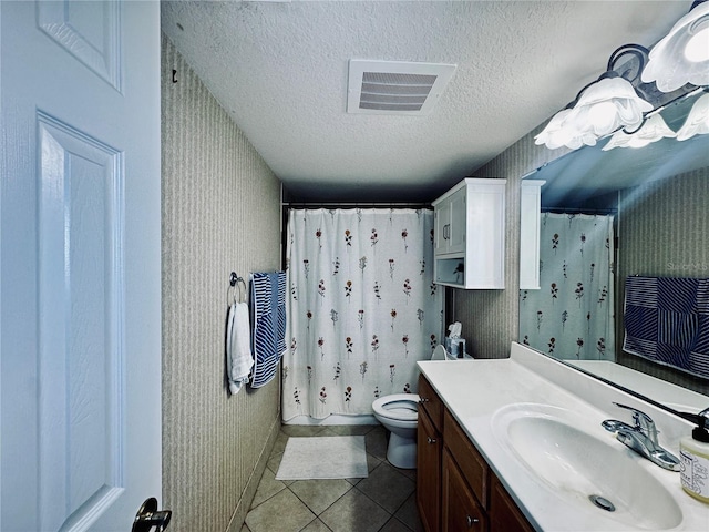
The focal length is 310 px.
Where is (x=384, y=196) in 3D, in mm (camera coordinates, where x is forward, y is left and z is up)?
(3211, -318, 722)

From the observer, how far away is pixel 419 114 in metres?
1.49

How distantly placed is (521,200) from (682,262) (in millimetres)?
930

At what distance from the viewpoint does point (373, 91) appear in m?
1.29

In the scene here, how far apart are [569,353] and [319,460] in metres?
1.83

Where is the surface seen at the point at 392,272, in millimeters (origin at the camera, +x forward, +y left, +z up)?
(2791, -347, -55)

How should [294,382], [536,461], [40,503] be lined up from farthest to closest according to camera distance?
1. [294,382]
2. [536,461]
3. [40,503]

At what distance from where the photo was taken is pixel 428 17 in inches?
36.3

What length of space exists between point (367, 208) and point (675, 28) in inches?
84.9

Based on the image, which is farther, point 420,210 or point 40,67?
point 420,210

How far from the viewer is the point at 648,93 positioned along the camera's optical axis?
1042mm

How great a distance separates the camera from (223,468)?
1.47 meters

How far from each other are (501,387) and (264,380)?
1.33 metres

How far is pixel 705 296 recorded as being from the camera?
868 millimetres

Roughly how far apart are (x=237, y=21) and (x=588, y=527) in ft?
5.23

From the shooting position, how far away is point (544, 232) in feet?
5.30

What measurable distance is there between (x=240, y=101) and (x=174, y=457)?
4.75 feet

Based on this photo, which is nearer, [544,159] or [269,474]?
[544,159]

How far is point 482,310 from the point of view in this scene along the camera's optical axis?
2.23 metres

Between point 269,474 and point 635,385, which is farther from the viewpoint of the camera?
point 269,474

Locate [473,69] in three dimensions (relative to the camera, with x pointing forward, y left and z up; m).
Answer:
(1.16, -0.45, 0.74)

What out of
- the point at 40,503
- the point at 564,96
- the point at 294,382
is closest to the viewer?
the point at 40,503

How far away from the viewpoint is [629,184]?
3.65 ft
